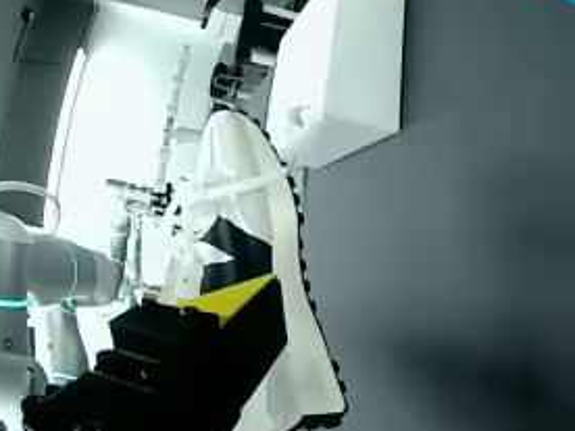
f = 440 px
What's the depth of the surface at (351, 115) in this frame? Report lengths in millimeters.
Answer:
669 millimeters.
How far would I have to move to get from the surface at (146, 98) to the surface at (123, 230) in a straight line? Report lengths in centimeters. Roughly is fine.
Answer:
295 centimeters.
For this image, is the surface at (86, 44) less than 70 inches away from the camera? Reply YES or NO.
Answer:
NO.
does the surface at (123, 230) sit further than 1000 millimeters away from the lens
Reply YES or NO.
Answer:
YES.
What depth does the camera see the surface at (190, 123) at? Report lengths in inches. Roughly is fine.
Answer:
167 inches.
